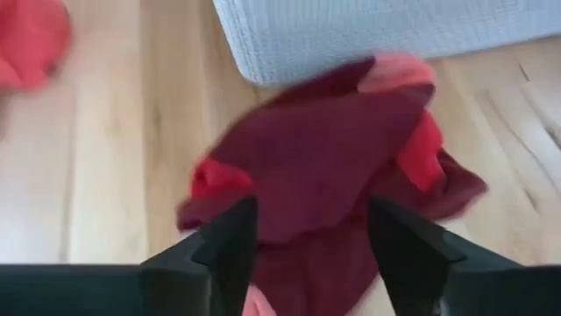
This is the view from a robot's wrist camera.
Project the fingertip-to-maroon garment at (x=333, y=150) vector onto the approach axis: how long is it in millimetres?
36 mm.
In this wrist-cam shot, is the maroon garment at (x=333, y=150) right of the fingers?
yes
